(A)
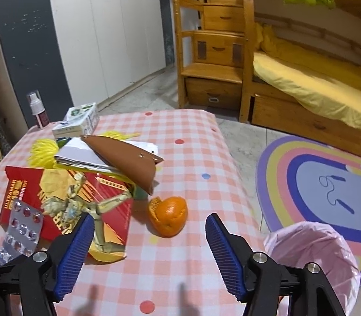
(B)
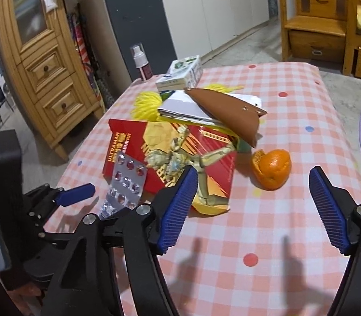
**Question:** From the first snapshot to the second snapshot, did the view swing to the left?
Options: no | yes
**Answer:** yes

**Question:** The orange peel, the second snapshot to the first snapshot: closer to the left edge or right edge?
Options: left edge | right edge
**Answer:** left edge

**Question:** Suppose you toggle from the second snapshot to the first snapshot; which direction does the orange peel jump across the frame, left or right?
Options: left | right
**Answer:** left

